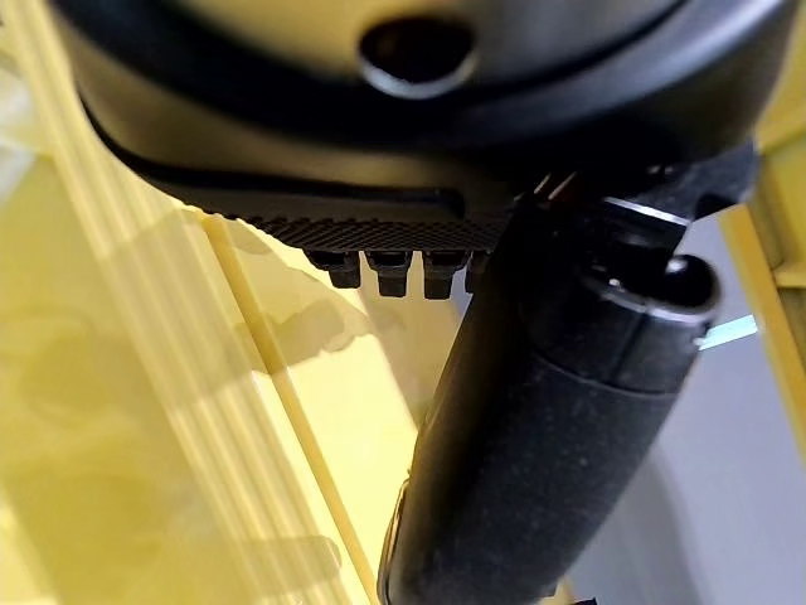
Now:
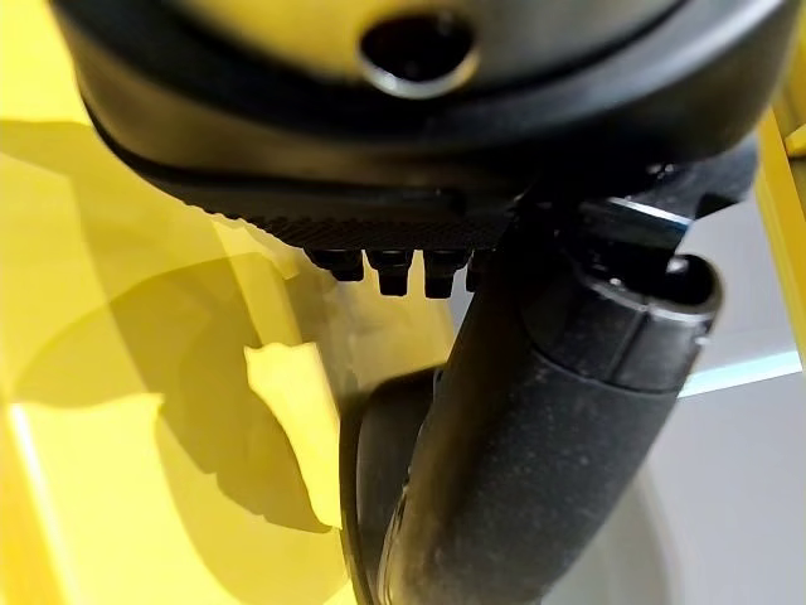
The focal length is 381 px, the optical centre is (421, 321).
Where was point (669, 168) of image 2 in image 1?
on the gripper
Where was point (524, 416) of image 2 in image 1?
on the gripper
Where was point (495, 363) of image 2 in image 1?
on the gripper
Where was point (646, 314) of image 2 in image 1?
on the gripper
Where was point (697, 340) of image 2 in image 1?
on the gripper
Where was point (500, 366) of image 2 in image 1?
on the gripper
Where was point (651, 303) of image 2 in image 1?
on the gripper
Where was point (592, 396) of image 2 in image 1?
on the gripper
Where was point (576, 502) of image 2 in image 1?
on the gripper
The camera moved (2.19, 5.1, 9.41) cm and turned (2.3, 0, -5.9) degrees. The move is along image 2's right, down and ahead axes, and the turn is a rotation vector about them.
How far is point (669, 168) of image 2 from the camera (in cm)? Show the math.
In image 1: it moves with the camera, so can't triangulate
Depth ~ 5.0 cm
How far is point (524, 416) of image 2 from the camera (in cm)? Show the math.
In image 1: it moves with the camera, so can't triangulate
Depth ~ 6.4 cm
